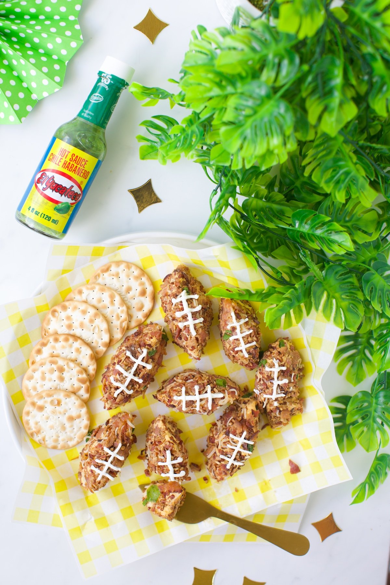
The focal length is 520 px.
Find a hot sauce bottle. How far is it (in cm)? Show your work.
Position in the image: (73, 157)
Opposite edges: (36, 230), (120, 62)
Apparent size = sqrt((120 - 36)^2 + (230 - 62)^2) = 188 px
Physical size: about 15.8 cm
Distance from the camera = focal length * physical size / apparent size = 520 * 15.8 / 188 = 43.7 cm
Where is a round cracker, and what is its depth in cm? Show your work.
Position in the image: (78, 324)
Opposite edges: (48, 312), (109, 337)
Apparent size = sqrt((109 - 48)^2 + (337 - 312)^2) = 66 px
Physical size: about 6.0 cm
Distance from the camera = focal length * physical size / apparent size = 520 * 6.0 / 66 = 47.3 cm
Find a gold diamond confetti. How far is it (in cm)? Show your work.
Position in the image: (151, 26)
Opposite edges: (135, 29), (167, 23)
Apparent size = sqrt((167 - 135)^2 + (29 - 23)^2) = 33 px
Physical size: about 2.9 cm
Distance from the camera = focal length * physical size / apparent size = 520 * 2.9 / 33 = 45.7 cm
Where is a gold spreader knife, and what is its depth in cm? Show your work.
Position in the image: (262, 530)
Opposite edges: (140, 488), (308, 547)
Apparent size = sqrt((308 - 140)^2 + (547 - 488)^2) = 178 px
Physical size: about 16.1 cm
Distance from the camera = focal length * physical size / apparent size = 520 * 16.1 / 178 = 47.0 cm
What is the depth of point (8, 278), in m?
0.481
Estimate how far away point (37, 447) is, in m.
0.465
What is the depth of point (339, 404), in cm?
50.1
